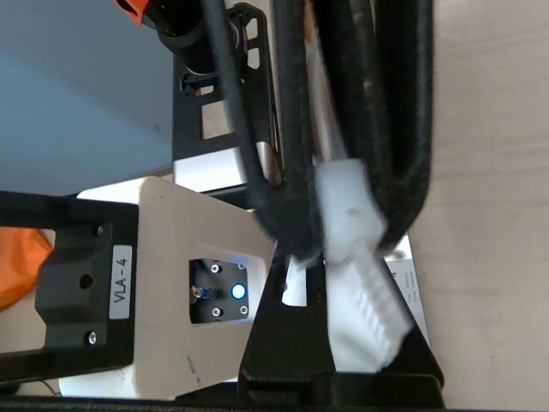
### Which of these is closer to the viewer: the point at (x=187, y=40) or the point at (x=514, y=17)?
point at (x=514, y=17)

### The point at (x=70, y=323) from the point at (x=28, y=271), distance? I need it in mm. A rough figure will do. Digits only.
1631

### Give me the range from the camera to the point at (x=43, y=133). I need it in mm. A rough figure will do. Digits only.
1036

### Estimate how far from the lens the point at (x=28, y=271) is. I need it in mm. A rough figure will do. Digits only.
1551

### Please estimate how far the point at (x=187, y=40) lies from the point at (x=43, y=133). I need it in mm. A rough figure will do. Digits only.
785

### What distance separates the point at (x=70, y=323) from the camera? I need it in mm. A rough figure will do. Digits only.
208

### If I drew a straight line from the point at (x=514, y=17) to the point at (x=142, y=292), how long would it be? I need it in mm. A rough figure will do. Digits only.
284

